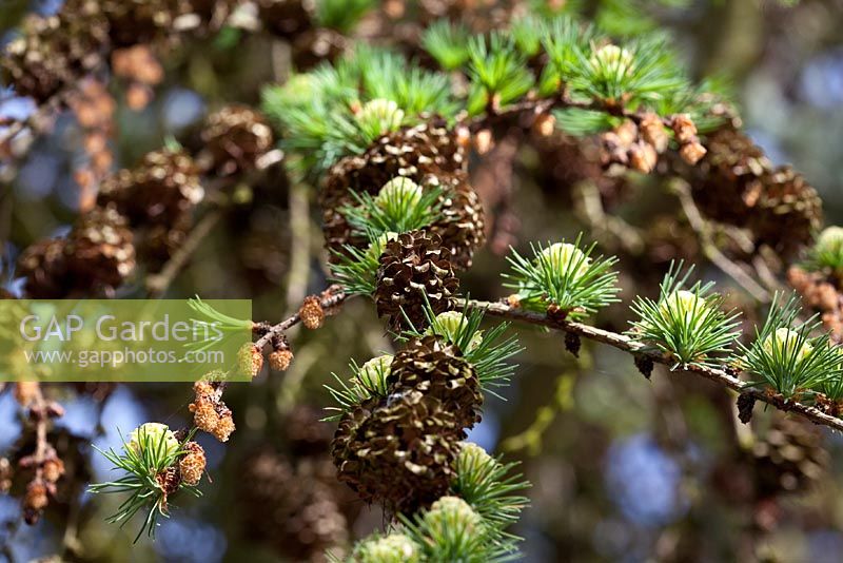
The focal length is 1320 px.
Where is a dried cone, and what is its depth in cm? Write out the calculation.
Location: (416, 166)
Opposite edges: (326, 180), (475, 193)
Apparent size = sqrt((475 - 326)^2 + (193 - 180)^2) = 150 px
Actual size: about 3.2 cm
Depth = focal length * actual size / apparent size = 1320 * 3.2 / 150 = 28.2 cm
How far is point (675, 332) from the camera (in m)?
0.247
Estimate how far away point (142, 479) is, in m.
0.237
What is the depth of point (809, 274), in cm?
30.5
